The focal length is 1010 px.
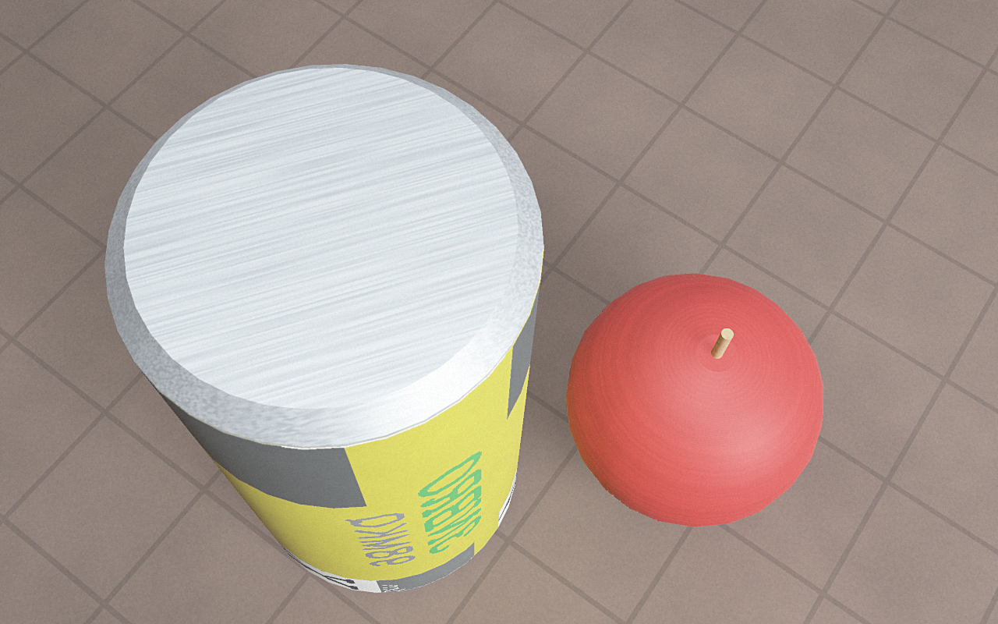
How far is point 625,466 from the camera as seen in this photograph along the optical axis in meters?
0.221

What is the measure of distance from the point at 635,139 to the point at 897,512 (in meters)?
0.129

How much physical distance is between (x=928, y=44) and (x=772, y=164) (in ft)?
0.237

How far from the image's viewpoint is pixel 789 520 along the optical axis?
0.840 ft

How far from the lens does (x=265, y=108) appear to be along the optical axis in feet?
0.520

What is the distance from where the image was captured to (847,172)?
0.301m

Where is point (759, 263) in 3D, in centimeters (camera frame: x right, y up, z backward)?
(7.4, 1.4, -28.8)

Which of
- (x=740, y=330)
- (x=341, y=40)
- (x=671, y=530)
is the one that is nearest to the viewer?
(x=740, y=330)

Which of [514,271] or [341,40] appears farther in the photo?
[341,40]

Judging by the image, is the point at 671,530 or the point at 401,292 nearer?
the point at 401,292

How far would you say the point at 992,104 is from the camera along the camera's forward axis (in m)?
0.313

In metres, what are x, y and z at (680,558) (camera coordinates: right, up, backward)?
(0.045, -0.061, -0.251)

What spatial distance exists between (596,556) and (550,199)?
10.4 centimetres

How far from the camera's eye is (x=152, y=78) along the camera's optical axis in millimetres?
311

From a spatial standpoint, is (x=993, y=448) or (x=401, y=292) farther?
(x=993, y=448)

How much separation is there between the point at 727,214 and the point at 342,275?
0.572 ft

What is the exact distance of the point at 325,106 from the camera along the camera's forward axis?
0.522 feet

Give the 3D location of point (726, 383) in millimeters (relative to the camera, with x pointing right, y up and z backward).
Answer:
(48, -15, -213)

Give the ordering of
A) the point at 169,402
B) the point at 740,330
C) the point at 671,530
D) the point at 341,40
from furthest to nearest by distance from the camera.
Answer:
the point at 341,40 > the point at 671,530 > the point at 740,330 > the point at 169,402

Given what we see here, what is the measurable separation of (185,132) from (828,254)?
19.5cm

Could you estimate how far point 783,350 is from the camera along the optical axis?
220mm

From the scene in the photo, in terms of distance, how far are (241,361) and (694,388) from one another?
106mm

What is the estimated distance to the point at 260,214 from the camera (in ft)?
0.493
